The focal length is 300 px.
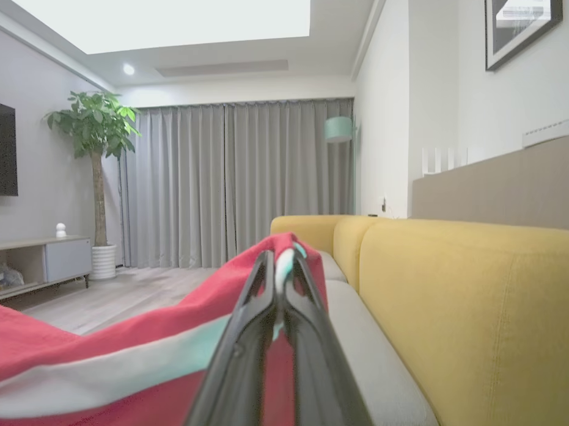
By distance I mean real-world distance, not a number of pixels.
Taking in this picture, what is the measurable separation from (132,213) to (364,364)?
3895mm

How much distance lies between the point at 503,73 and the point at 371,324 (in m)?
1.269

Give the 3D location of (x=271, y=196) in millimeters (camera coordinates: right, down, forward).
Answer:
(-162, -205, 3819)

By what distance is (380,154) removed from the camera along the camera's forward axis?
2.446m

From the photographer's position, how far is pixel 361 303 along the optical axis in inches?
46.52

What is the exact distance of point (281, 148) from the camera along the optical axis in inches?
150.57

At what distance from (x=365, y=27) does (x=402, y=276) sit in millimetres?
2739

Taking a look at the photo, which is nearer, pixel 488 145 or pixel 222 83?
pixel 488 145

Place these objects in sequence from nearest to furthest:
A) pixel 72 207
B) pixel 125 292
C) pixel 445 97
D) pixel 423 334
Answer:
pixel 423 334, pixel 445 97, pixel 125 292, pixel 72 207

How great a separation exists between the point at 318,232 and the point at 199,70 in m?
2.388

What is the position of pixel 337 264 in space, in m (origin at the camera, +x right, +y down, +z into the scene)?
(0.355, 0.352, 2.035)

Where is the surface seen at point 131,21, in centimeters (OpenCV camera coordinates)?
(-126.6, -158.8, 254.5)

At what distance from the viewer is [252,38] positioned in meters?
2.903

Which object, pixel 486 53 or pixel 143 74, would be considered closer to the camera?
pixel 486 53

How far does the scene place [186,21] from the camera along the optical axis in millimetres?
2589

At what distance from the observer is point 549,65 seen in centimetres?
110.6

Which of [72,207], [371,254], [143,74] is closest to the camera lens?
[371,254]

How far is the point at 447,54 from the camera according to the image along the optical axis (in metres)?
1.784

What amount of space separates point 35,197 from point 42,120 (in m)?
0.732

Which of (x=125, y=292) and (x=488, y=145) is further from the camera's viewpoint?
(x=125, y=292)

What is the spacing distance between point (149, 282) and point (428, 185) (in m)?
2.751

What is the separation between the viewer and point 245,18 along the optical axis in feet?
8.493

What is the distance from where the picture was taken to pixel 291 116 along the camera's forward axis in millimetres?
3831
